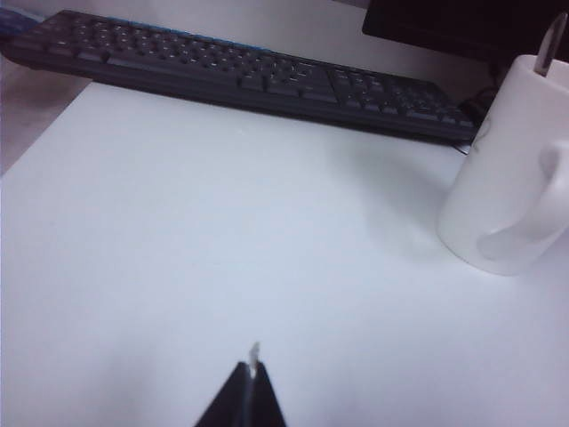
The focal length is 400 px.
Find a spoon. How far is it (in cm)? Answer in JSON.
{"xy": [551, 40], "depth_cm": 21.4}
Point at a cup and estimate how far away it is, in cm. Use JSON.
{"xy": [511, 178], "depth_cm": 23.2}
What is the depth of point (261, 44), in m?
0.57
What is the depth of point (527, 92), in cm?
21.2
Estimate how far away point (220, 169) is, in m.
0.30
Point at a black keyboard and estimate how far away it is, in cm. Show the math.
Pixel: (241, 67)
Edge pixels: (19, 33), (471, 123)
Span in the image = √((471 - 19)² + (123 - 33)²) = 461 px
Physical span ≈ 43.5 cm
Depth = focal length × physical span / span in the image = 400 × 43.5 / 461 = 37.7 cm
